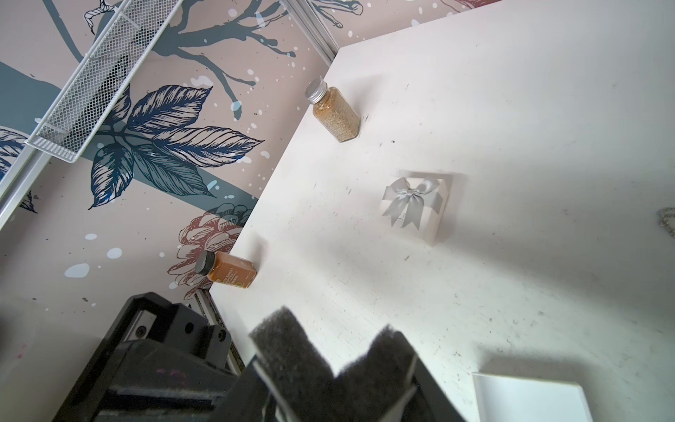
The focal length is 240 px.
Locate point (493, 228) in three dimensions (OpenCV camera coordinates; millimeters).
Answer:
(177, 21, 266)

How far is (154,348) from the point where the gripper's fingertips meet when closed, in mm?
93

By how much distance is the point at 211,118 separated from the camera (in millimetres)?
562

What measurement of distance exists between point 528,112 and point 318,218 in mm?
337

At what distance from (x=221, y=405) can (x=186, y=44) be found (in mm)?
642

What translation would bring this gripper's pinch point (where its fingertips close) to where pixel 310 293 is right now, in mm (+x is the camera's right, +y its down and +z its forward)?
(-42, 81, 296)

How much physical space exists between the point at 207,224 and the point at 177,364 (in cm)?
56.6

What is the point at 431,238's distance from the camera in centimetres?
29.1

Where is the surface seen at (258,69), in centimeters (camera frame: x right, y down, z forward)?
(-19.6, -33.0, 60.3)

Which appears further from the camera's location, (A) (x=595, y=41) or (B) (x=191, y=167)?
(B) (x=191, y=167)

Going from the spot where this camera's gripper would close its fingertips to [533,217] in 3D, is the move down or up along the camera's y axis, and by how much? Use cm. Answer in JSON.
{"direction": "up", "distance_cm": 4.2}

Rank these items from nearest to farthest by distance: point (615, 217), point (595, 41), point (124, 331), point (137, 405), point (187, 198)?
1. point (137, 405)
2. point (124, 331)
3. point (615, 217)
4. point (595, 41)
5. point (187, 198)

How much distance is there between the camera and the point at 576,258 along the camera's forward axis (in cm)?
21.5

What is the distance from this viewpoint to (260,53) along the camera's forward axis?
23.47 inches

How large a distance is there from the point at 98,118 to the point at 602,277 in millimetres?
705

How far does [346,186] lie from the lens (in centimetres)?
43.4

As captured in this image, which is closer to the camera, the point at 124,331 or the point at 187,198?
the point at 124,331

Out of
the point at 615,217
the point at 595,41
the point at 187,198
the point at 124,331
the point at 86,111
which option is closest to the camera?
the point at 124,331

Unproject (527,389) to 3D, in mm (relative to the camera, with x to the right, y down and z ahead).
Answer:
(165, 145, 203)

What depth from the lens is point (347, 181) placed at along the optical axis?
0.439m

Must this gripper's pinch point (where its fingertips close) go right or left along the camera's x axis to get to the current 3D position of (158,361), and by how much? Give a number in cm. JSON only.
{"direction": "left", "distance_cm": 8.4}

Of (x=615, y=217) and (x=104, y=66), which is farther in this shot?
(x=104, y=66)

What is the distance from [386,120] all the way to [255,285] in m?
0.400

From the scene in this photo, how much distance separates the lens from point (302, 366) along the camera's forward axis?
0.210 feet

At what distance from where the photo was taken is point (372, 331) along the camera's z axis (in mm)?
304

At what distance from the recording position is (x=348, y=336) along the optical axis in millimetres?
322

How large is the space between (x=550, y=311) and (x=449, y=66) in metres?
0.356
